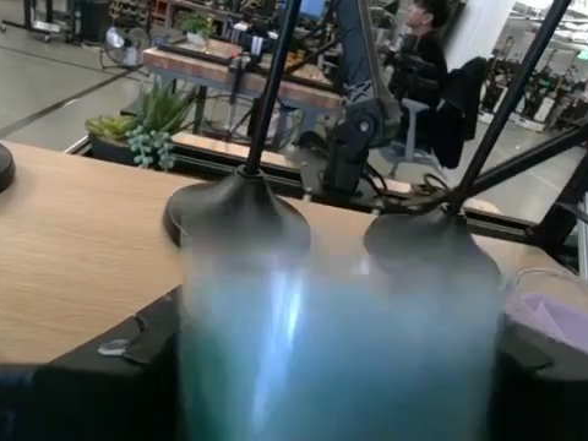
Nearer to camera: point (37, 93), or point (71, 65)?
Answer:
Point (37, 93)
Find the depth of point (36, 139). No need to be exact.
Answer:
238 cm
If I'm looking through this camera, how far away is point (409, 139)? No need to be exact.
Answer:
226 cm
What's the depth to point (189, 157)? No need to be exact.
Answer:
60 cm
Is point (25, 63) less than 800 cm away from where the picture was taken? Reply YES or NO.
Answer:
YES
Can you tell how far point (381, 102) is from the camera? No need to be exact.
Answer:
53 cm
